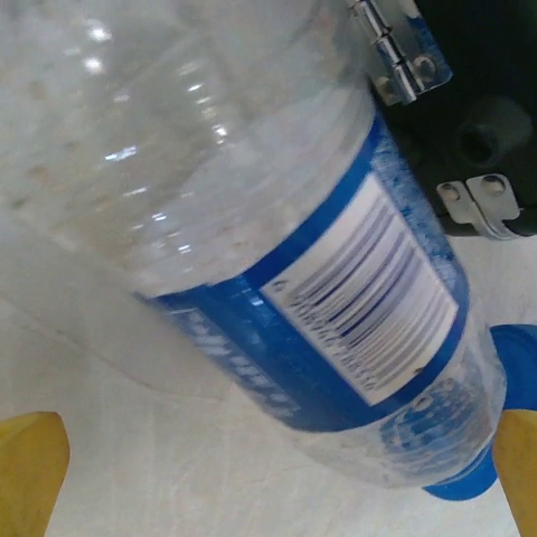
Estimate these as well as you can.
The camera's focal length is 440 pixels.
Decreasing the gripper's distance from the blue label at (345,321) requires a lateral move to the right.
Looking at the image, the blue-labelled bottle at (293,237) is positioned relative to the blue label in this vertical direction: up.
